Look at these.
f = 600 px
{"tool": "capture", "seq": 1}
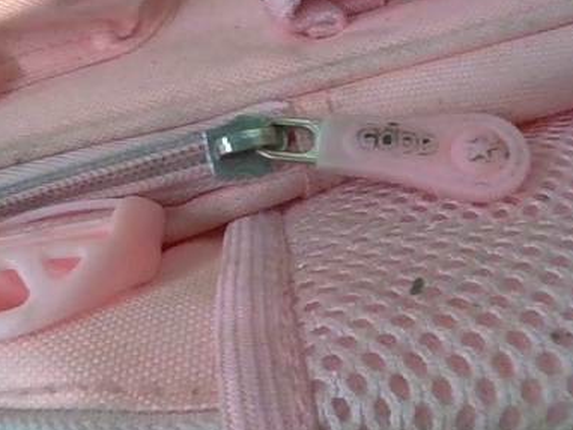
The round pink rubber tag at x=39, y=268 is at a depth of 8.1 cm.
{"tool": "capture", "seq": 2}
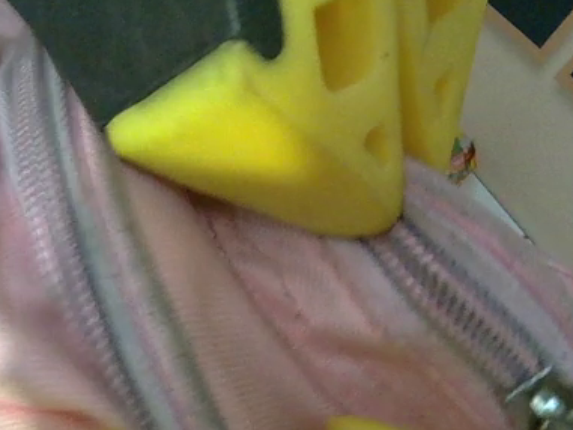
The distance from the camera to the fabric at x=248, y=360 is 8.1 cm.
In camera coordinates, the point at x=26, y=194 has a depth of 7.8 cm.
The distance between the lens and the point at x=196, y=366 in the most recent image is 7.5 cm.
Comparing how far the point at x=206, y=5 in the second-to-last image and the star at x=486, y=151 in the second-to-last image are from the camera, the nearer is the star at x=486, y=151 in the second-to-last image.
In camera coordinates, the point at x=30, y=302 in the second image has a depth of 7.5 cm.
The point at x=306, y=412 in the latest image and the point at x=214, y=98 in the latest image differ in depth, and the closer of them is the point at x=214, y=98 in the latest image.
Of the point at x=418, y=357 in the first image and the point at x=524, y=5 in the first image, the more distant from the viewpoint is the point at x=524, y=5 in the first image.
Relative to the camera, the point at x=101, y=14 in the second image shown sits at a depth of 6.3 cm.
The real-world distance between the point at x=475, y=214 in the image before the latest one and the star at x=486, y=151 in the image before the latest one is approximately 1.0 cm.
